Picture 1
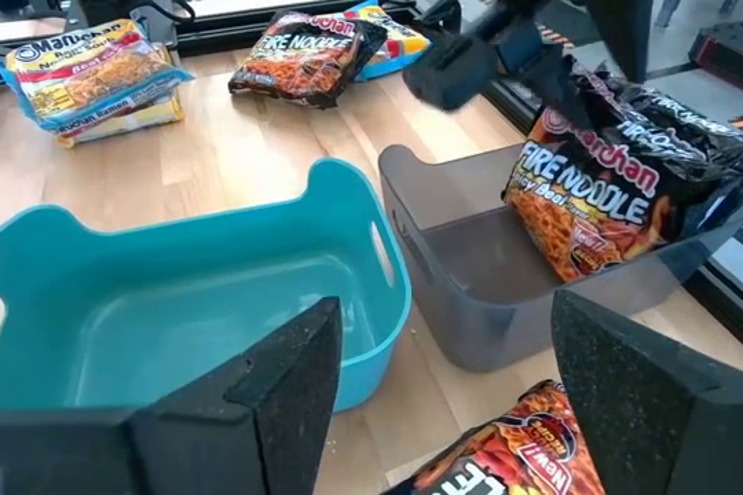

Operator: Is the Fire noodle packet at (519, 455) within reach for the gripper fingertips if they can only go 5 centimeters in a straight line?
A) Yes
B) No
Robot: B
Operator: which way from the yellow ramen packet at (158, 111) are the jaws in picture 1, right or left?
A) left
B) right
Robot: B
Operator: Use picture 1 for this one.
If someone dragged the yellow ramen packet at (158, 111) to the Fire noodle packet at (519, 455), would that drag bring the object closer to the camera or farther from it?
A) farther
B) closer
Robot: B
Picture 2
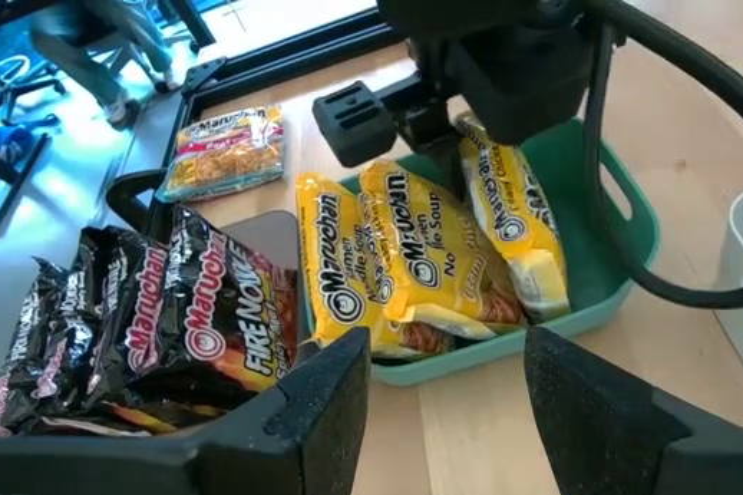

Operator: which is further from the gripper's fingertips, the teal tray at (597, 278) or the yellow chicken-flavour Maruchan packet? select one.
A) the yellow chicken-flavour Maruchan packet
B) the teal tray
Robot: B
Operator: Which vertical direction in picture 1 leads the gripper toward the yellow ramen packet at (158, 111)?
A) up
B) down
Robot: A
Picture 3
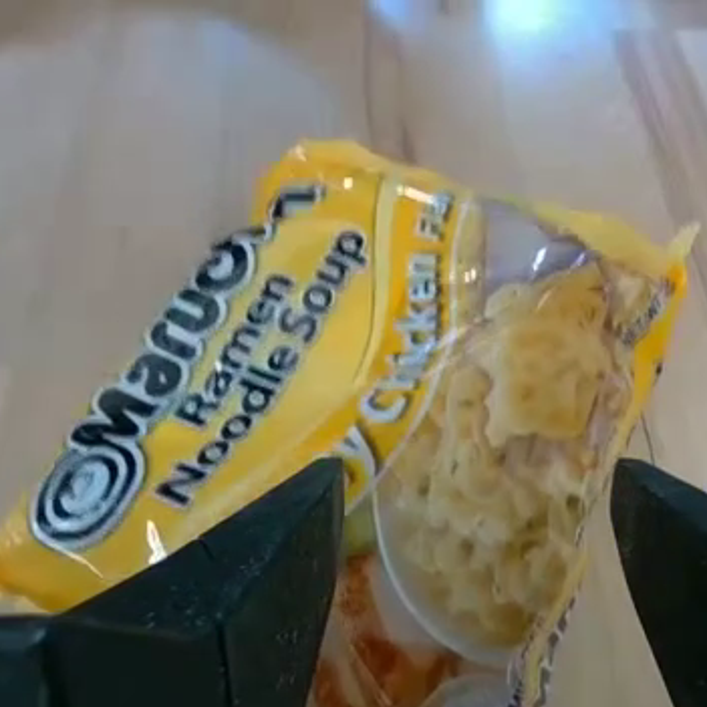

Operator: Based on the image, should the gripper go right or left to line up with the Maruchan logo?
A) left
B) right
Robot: A
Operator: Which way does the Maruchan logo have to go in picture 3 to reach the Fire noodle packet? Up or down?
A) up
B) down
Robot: A
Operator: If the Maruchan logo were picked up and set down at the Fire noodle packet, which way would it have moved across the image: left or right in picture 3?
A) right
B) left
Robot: A
